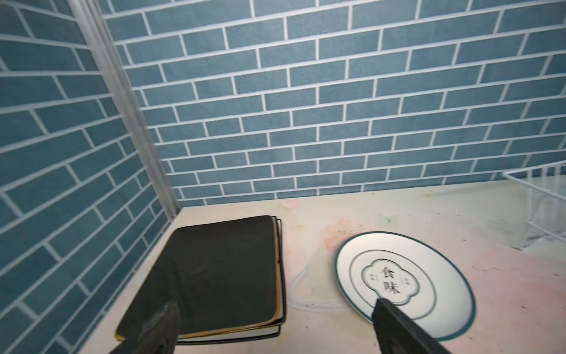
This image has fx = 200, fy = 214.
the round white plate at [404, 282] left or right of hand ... Right
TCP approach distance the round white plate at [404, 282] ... 0.157 m
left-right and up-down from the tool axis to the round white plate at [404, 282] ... Right 0.206 m and down 0.169 m
